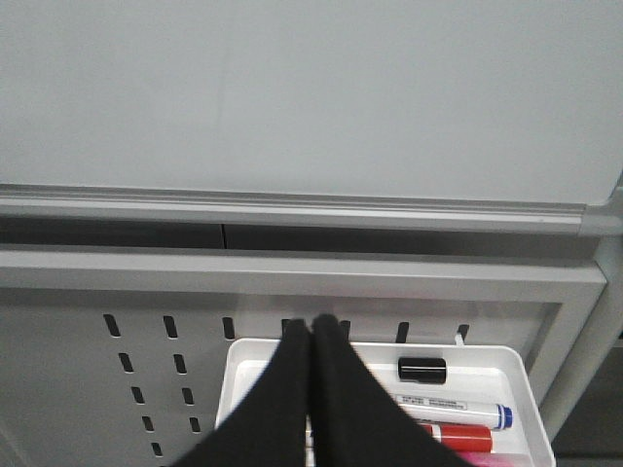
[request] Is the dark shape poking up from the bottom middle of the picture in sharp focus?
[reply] No, it looks blurry and shows little detail.
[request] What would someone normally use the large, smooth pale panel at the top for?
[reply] It looks like a whiteboard, which is normally used for writing or drawing on with erasable markers.
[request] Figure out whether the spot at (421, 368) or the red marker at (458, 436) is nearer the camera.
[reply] the red marker
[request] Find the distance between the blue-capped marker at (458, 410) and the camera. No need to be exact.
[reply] approx. 305 mm
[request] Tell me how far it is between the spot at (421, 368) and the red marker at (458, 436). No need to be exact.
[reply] approx. 54 mm
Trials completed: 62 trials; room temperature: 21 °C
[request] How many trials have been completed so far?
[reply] So far, 62 trials have been completed.
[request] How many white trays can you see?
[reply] Just one.
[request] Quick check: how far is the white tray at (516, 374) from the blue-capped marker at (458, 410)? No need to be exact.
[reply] approx. 53 mm
